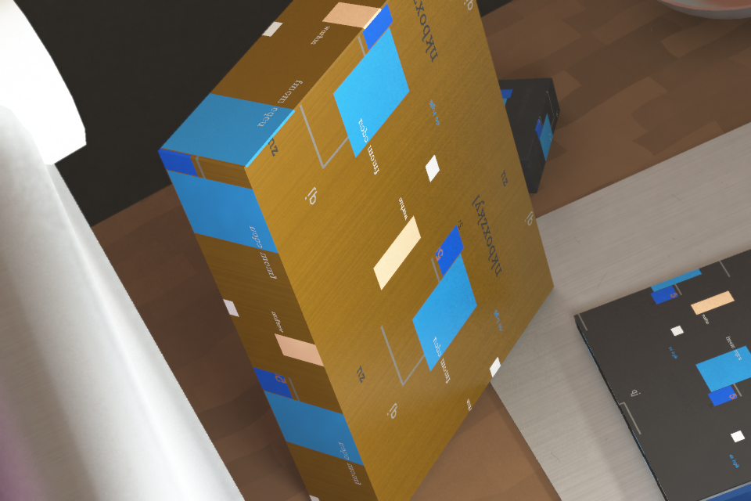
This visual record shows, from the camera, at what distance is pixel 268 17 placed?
102.02 inches

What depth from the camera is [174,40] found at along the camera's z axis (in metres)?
2.611

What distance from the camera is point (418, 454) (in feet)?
3.408

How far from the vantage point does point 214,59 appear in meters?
2.550

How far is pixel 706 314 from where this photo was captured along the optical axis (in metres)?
1.073

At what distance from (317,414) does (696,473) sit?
8.05 inches

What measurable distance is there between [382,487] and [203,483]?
27.0 cm

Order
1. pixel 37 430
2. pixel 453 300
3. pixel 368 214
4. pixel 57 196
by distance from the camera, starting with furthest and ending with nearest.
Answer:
pixel 453 300, pixel 368 214, pixel 57 196, pixel 37 430

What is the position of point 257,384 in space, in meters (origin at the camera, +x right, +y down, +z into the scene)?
(-0.072, 0.083, 1.144)

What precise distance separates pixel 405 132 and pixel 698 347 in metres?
0.224

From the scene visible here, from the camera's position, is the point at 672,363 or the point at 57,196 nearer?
the point at 57,196

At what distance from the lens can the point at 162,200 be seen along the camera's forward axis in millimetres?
1305

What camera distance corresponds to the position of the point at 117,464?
55.4 cm

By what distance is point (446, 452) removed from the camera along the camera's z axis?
1.063 meters

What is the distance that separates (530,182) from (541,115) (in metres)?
0.049

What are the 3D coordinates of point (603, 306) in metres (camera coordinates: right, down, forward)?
(0.135, 0.033, 1.099)

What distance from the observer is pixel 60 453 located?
555 mm

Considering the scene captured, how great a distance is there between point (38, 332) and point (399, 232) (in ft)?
1.334

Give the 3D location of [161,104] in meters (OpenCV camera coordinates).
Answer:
(-0.288, -0.197, 2.505)

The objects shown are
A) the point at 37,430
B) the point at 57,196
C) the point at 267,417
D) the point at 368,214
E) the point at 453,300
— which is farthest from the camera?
the point at 267,417

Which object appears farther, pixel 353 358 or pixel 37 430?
pixel 353 358

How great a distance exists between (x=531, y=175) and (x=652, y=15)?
0.631 feet
